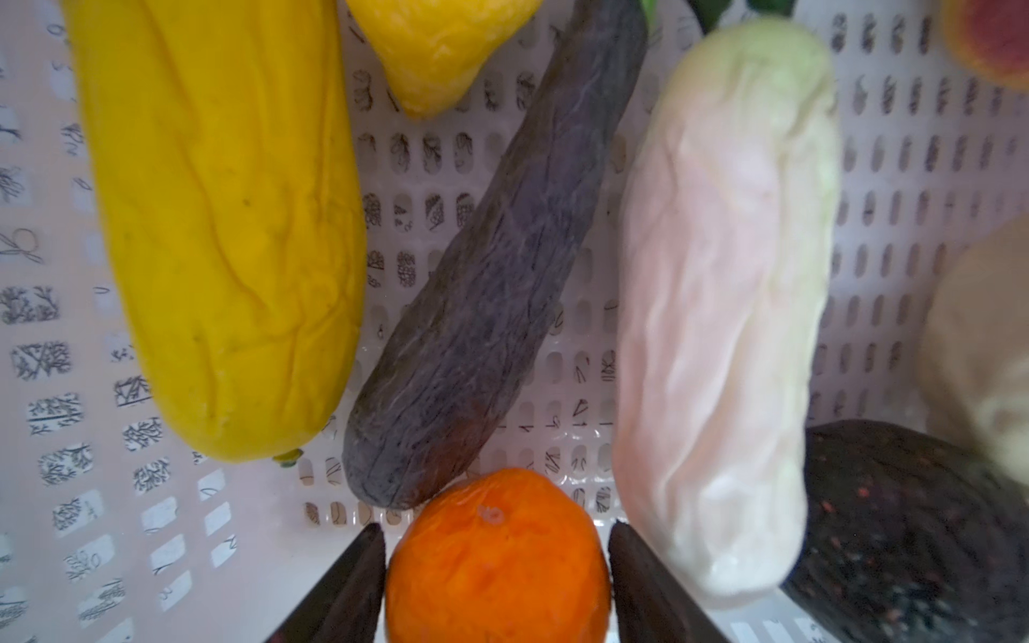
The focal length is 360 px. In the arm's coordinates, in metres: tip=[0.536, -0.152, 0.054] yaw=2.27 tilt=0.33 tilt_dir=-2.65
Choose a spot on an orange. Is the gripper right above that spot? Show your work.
Orange: at (494, 568)
Going straight down, the gripper lands at: (496, 545)
Offset right in the image ≈ -0.001 m
Offset up in the image ≈ 0.010 m (as if seen from straight overhead; perspective puts the point's pixel below the landing spot)
Image right, in the arm's axes = (cos(yaw), sin(yaw)) = (cos(2.27), sin(2.27)) = (-0.644, 0.765)
Image up, in the arm's axes = (-sin(yaw), cos(yaw)) = (-0.765, -0.644)
Move = offset right * image right + offset up * image up = -0.001 * (-0.644, 0.765) + 0.010 * (-0.765, -0.644) = (-0.007, -0.007) m
Target = tip + move = (0.536, -0.152) + (-0.007, -0.007) = (0.529, -0.159) m
Distance to move = sqrt((-0.007)^2 + (-0.007)^2) = 0.010 m
Lined up (within 0.02 m)? 0.010 < 0.02, so yes
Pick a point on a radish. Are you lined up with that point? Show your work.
Radish: at (718, 306)
Going straight down, the gripper lands at: (496, 545)
Offset right in the image ≈ 0.048 m
Offset up in the image ≈ 0.059 m
Image right, in the arm's axes = (cos(yaw), sin(yaw)) = (cos(2.27), sin(2.27)) = (-0.644, 0.765)
Image up, in the arm's axes = (-sin(yaw), cos(yaw)) = (-0.765, -0.644)
Move = offset right * image right + offset up * image up = 0.048 * (-0.644, 0.765) + 0.059 * (-0.765, -0.644) = (-0.076, -0.001) m
Target = tip + move = (0.536, -0.152) + (-0.076, -0.001) = (0.460, -0.153) m
Distance to move = sqrt((-0.076)^2 + (-0.001)^2) = 0.076 m
Lined up (within 0.02 m)? 0.076 >= 0.02, so no
